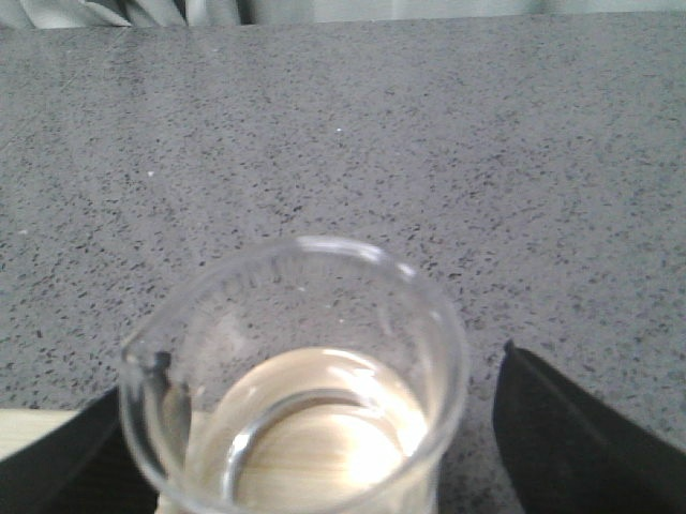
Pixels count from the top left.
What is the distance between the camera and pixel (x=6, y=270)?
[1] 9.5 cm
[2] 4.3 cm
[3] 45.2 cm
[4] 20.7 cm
[4]
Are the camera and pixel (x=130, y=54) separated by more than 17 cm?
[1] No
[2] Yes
[2]
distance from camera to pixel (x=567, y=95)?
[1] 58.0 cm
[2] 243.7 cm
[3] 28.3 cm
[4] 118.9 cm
[3]
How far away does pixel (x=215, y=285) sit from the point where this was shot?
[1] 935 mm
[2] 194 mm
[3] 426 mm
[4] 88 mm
[2]
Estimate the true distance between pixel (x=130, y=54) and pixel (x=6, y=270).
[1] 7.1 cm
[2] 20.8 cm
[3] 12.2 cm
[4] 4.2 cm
[2]
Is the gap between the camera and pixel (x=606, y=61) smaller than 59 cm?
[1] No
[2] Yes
[2]
